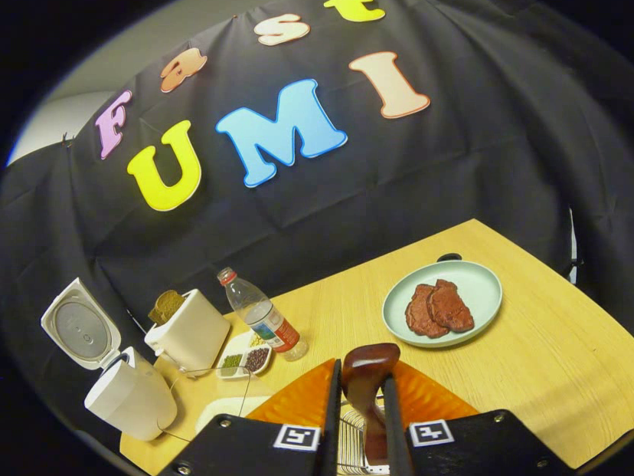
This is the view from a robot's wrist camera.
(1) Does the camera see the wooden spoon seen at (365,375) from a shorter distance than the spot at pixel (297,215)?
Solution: yes
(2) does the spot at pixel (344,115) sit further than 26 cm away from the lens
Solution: yes
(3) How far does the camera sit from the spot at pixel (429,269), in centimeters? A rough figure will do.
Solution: 44
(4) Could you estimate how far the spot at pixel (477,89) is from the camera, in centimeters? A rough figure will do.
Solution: 51
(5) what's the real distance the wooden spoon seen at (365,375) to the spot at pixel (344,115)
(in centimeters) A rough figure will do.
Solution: 74
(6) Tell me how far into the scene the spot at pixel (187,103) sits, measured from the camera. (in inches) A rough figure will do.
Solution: 27
